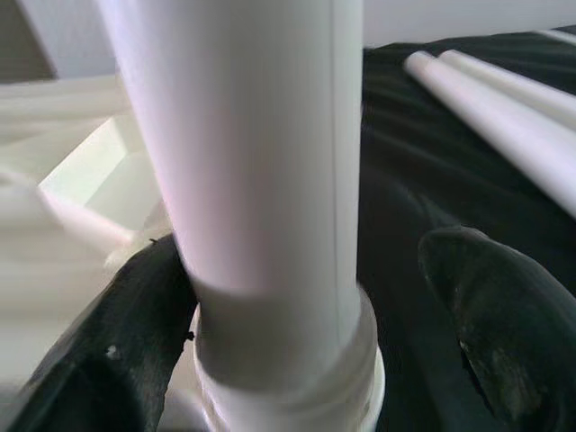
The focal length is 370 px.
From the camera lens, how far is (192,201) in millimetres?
61

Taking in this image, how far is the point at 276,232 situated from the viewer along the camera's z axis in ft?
0.20

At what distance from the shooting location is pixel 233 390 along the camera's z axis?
0.263 ft

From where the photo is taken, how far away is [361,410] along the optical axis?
0.312ft

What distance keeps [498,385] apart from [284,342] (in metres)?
0.04

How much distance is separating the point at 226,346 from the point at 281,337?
0.042ft

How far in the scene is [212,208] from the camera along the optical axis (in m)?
0.06

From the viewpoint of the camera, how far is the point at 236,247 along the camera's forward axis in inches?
2.48

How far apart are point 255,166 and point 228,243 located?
1.5 cm

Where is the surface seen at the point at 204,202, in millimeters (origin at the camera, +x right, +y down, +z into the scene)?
(-13, -1, 60)

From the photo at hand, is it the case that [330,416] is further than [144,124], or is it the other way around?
[330,416]

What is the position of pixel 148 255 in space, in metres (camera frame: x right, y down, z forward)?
(-0.029, 0.009, 0.075)

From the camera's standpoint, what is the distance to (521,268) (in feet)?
0.23

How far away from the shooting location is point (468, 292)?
77mm

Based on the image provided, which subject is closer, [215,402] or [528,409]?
[528,409]

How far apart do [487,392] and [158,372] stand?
65mm

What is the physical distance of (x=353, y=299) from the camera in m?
0.09

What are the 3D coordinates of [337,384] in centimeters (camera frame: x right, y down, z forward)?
(1.2, 4.0, 8.3)

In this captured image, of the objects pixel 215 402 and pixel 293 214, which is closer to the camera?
pixel 293 214

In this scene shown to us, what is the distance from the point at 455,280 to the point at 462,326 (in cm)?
1.0

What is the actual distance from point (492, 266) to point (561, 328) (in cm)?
1.7
